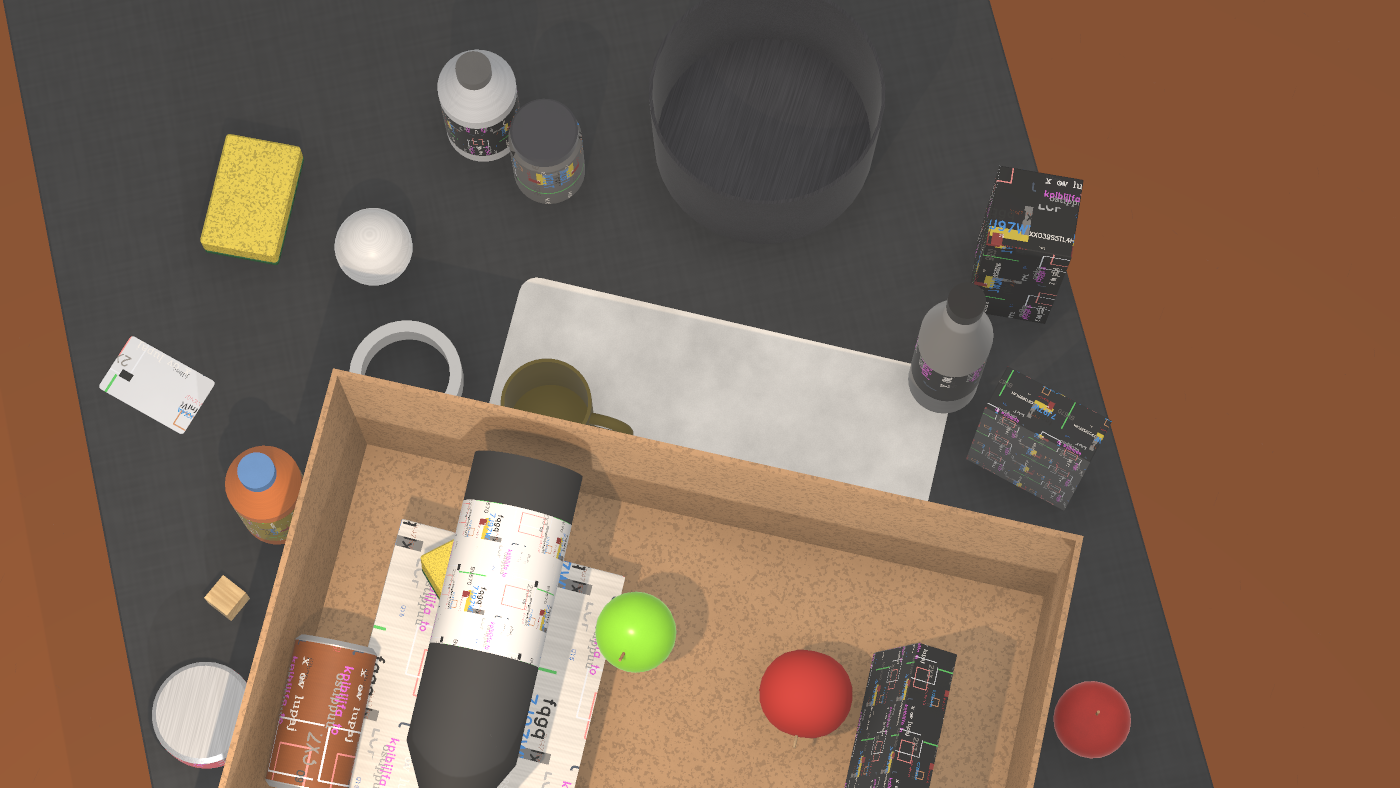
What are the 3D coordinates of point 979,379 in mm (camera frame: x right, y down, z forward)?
(236, -12, 2477)

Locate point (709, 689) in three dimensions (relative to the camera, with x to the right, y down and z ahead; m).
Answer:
(0.008, 0.247, 2.459)

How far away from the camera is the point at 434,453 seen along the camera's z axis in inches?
98.02

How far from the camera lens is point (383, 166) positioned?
2.585m

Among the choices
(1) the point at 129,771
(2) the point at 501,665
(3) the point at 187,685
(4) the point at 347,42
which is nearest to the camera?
(2) the point at 501,665

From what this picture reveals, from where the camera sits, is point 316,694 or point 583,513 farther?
point 583,513

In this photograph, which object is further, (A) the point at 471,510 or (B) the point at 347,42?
(B) the point at 347,42

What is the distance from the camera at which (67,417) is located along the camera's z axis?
11.046ft

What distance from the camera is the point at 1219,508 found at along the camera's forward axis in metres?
3.342

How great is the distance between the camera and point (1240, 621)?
3.307m

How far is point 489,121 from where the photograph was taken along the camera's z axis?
2495 millimetres

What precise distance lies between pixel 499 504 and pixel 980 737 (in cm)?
46.8

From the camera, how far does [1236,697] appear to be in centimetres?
328.4

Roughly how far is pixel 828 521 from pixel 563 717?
26.9cm

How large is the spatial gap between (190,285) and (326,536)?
28.7cm

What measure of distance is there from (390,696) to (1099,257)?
132.5 centimetres

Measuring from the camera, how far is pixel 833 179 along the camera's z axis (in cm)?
257.8
